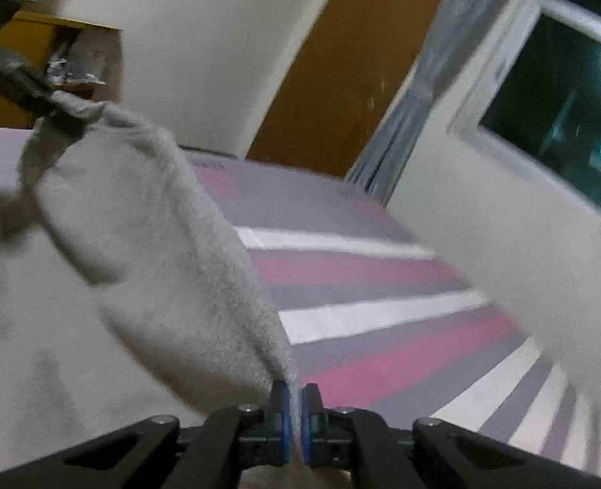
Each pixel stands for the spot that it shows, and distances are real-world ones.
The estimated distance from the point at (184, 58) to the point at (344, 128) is 0.87 m.
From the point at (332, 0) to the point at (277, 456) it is 2.21 m.
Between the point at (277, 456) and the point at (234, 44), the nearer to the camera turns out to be the point at (277, 456).
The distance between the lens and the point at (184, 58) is 1.72 m.
